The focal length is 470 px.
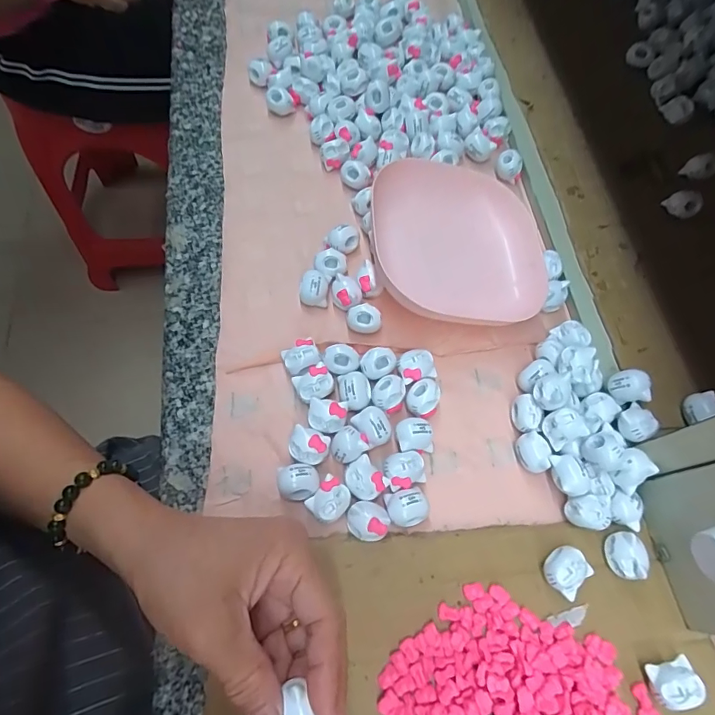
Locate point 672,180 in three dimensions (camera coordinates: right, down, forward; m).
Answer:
(0.275, -0.155, 0.407)

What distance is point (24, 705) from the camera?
20.9 centimetres

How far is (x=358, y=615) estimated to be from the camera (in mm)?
270

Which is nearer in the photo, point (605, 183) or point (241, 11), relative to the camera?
point (605, 183)

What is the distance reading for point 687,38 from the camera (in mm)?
453

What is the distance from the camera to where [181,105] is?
436mm

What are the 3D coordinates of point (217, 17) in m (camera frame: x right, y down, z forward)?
(-0.150, -0.363, 0.497)

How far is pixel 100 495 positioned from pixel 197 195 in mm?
255

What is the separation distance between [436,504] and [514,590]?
6.5 cm

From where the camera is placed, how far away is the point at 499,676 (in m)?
0.25

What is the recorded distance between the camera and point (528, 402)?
31.1 cm

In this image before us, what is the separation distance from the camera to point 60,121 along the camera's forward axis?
0.77 m

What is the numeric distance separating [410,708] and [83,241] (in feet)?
3.88

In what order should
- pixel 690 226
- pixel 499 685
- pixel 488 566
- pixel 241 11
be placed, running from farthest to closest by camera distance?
pixel 241 11, pixel 690 226, pixel 488 566, pixel 499 685

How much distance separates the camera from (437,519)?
0.30m

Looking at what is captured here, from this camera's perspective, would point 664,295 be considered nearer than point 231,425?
No

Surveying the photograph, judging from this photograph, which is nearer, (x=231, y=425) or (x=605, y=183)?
(x=231, y=425)

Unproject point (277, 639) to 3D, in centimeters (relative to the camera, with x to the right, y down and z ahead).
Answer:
(-4.3, 15.1, 24.9)

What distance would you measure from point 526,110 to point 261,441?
381 millimetres

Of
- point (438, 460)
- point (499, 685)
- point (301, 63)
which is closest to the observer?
point (499, 685)

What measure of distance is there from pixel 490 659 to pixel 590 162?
0.40 meters

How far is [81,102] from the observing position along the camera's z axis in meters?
0.72

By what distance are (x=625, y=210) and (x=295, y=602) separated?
0.39m
